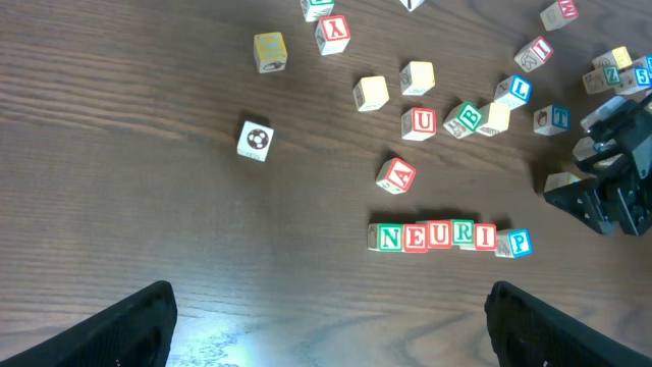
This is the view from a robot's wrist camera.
Along the approach axis only, how far from the fingertips to the yellow-faced cube at column 370, row 91 (metres)? Tell me briefly.
Answer: Roughly 0.312 metres ahead of the tips.
the patterned cube at column 420, row 117 less than 0.7 metres from the end effector fingertips
(yes/no)
Answer: Yes.
Say whether the arm needs to shift left or right to align with the yellow-faced cube at column 370, row 91. Tell me briefly.
Answer: Confirmed: right.
